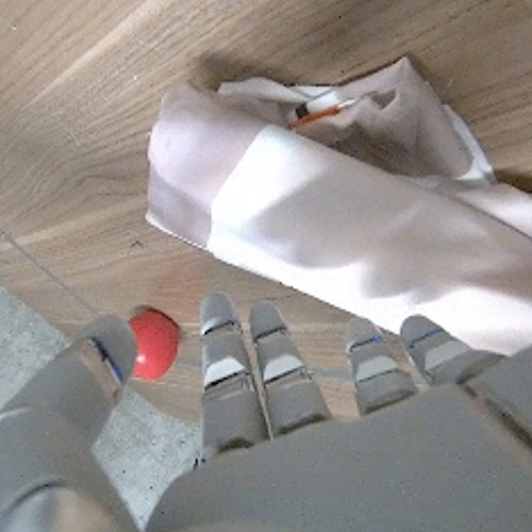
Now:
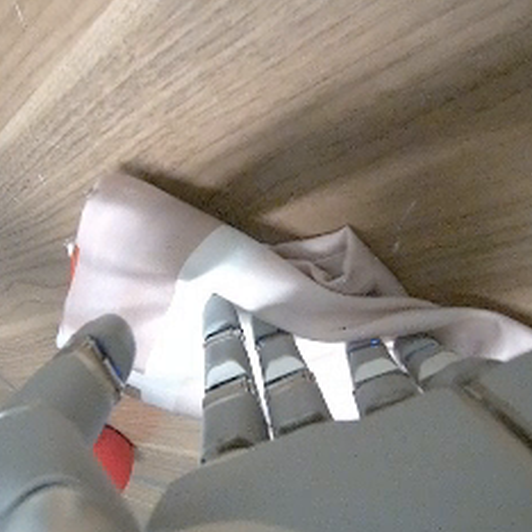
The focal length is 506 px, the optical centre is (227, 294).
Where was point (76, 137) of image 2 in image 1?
[175, 40]
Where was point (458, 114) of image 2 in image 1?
[493, 11]
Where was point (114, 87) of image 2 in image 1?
out of view
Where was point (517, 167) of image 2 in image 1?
out of view
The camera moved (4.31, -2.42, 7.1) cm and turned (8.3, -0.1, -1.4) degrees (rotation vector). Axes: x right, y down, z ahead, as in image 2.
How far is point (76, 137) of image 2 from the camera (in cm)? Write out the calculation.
Match in image 1: (175, 40)
Lens distortion: small, but non-square pixels can throw off triangulation
Estimated depth ≈ 23.2 cm
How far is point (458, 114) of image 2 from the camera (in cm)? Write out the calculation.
Match in image 1: (493, 11)
Lens distortion: small, but non-square pixels can throw off triangulation
Estimated depth ≈ 14.3 cm
